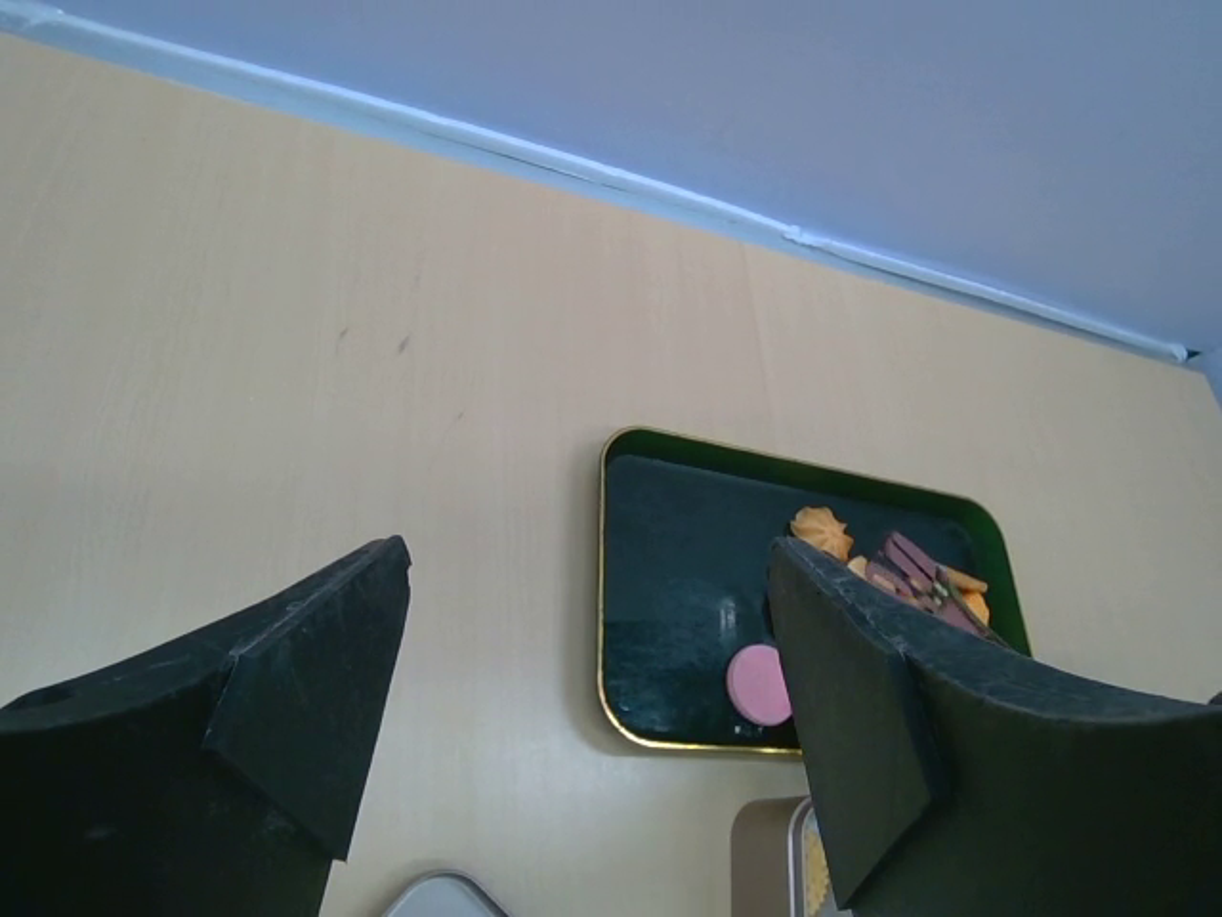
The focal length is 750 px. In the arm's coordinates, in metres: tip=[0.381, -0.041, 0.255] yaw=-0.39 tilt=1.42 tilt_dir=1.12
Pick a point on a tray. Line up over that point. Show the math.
Tray: at (694, 511)
Where the gripper would land: (405, 746)
Error right in the image ~ 0.153 m
Error up in the image ~ 0.146 m
Image right, in the arm's axes = (cos(yaw), sin(yaw)) = (cos(-0.39), sin(-0.39)) = (0.925, -0.380)
Image up, in the arm's axes = (-sin(yaw), cos(yaw)) = (0.380, 0.925)
Move = error right * image right + error up * image up = 0.153 * (0.925, -0.380) + 0.146 * (0.380, 0.925) = (0.197, 0.077) m
New position = tip + move = (0.381, -0.041) + (0.197, 0.077) = (0.578, 0.036) m
Length of the move = sqrt(0.197**2 + 0.077**2) = 0.212 m
Lined up before the move (within 0.02 m)? 0.212 >= 0.02, so no
